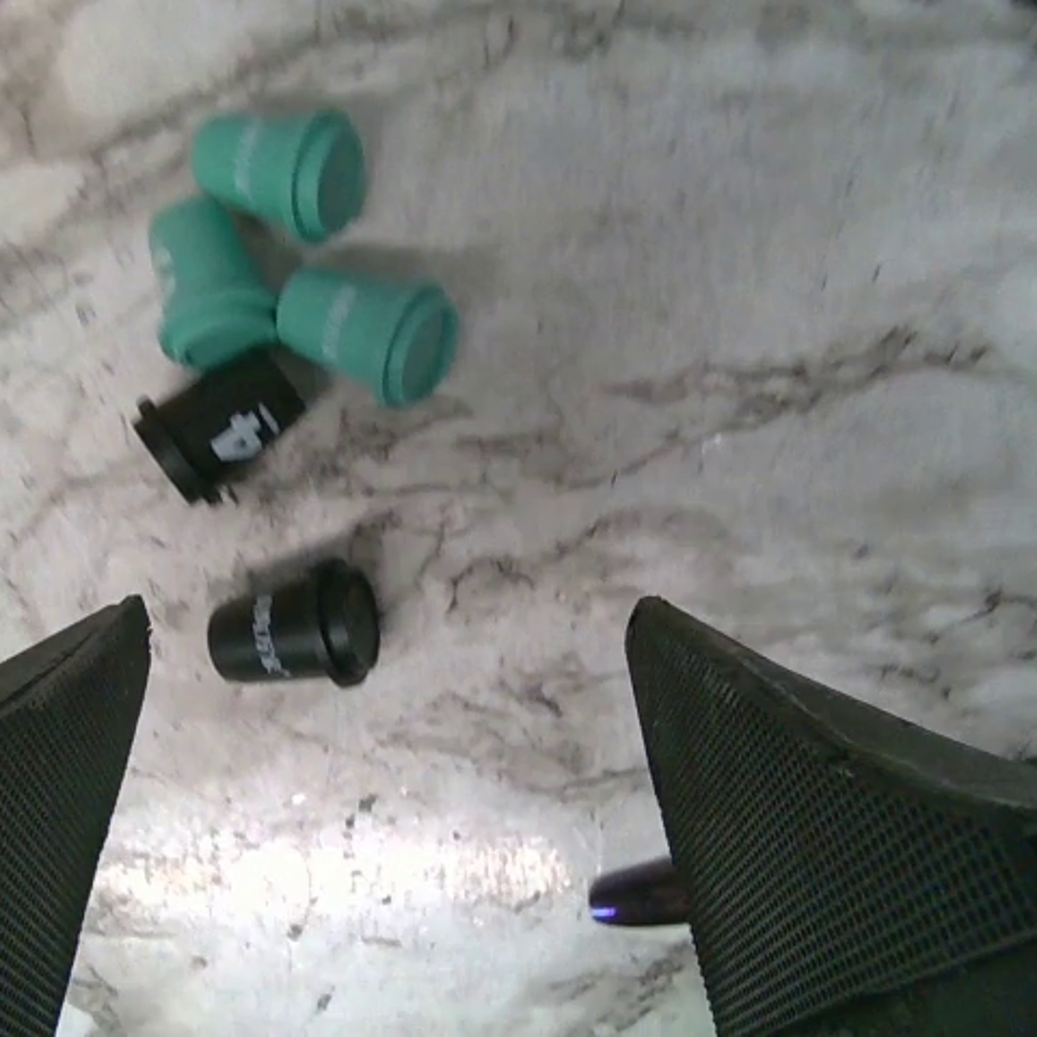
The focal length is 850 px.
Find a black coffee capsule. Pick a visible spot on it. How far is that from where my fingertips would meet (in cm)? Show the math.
Where the fingertips would meet: at (367, 626), depth ≈ 14.9 cm
Black coffee capsule: at (312, 627), depth ≈ 22.6 cm
Ahead = object depth - fingertip depth = 22.6 - 14.9 = 7.7 cm
Right of the fingertips ≈ -1.8 cm
Down from the fingertips ≈ 1.0 cm
Straight-line distance = √(ahead² + right² + down²) = √(7.7² + (-1.8)² + 1.0²) = 8.0 cm
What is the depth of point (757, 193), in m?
0.24
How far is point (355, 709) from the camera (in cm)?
25.7
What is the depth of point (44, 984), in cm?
10.7
